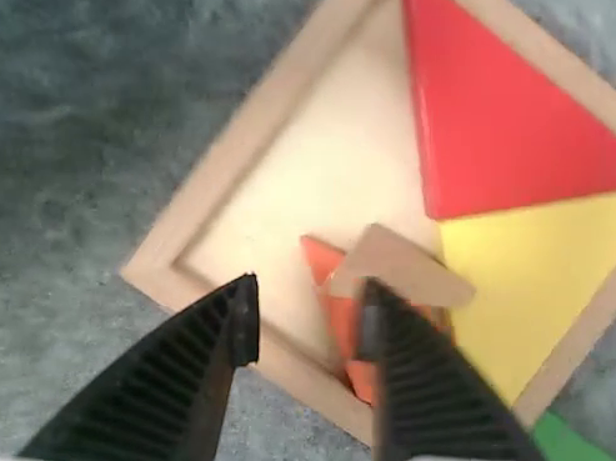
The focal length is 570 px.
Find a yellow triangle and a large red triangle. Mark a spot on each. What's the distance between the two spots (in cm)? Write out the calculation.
Yellow triangle: pixel (536, 262), depth ≈ 15.8 cm
Large red triangle: pixel (506, 140), depth ≈ 15.5 cm
Offset across the image ≈ 3.5 cm
Depth offset = 15.8 - 15.5 = 0.3 cm
Distance = √(offset across the image² + depth offset²) = √(3.5² + 0.3²) = 3.5 cm
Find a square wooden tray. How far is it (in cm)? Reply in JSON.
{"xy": [314, 156], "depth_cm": 15.5}
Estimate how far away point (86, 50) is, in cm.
14.9
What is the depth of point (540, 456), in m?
0.078
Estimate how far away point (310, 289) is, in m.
0.157
